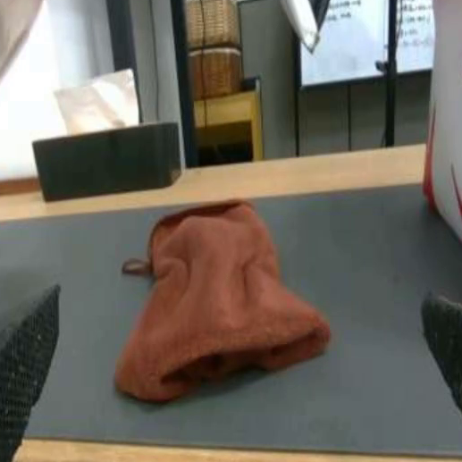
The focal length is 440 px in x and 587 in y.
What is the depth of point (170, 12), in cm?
130.6
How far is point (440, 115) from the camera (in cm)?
32.6
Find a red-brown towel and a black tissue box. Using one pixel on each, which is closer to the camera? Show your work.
Red-brown towel: pixel (220, 314), depth: about 22.8 cm
Black tissue box: pixel (121, 160), depth: about 74.9 cm
Compare the depths: 22.8 < 74.9
Closer to the camera: red-brown towel
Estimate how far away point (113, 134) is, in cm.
73.7
